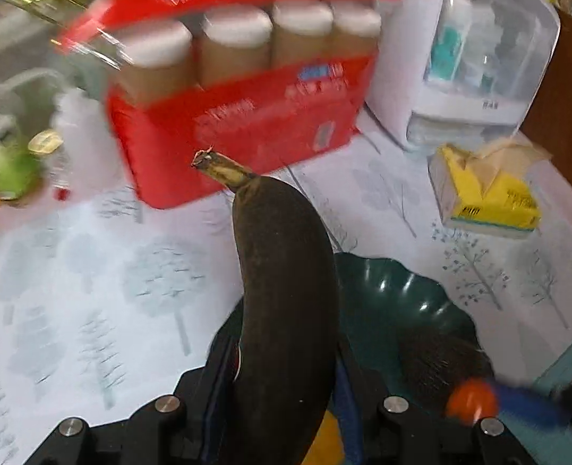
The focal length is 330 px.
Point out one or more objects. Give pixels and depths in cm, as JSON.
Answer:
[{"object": "blackened banana", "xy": [278, 326], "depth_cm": 10.1}]

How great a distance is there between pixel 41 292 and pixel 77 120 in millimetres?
187

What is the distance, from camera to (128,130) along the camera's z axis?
237 mm

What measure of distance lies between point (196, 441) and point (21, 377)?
0.285m

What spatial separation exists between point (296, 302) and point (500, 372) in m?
0.270

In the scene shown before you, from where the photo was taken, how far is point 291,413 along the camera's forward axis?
8.9 cm

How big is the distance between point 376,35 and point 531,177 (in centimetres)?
36.4

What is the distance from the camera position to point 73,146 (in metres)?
0.304

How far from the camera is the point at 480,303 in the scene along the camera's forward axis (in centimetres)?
28.9

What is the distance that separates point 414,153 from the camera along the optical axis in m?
0.422

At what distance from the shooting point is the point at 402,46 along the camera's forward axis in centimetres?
32.3

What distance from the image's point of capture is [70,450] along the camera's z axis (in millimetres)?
51

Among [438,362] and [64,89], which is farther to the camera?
[64,89]

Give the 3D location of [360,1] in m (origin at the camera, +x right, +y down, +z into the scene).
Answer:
(0.076, -0.234, 0.263)

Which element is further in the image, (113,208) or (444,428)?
(113,208)

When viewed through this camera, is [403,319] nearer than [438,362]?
No

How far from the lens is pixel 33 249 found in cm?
29.8

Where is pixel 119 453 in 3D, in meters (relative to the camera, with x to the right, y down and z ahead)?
(-0.040, 0.052, 0.057)
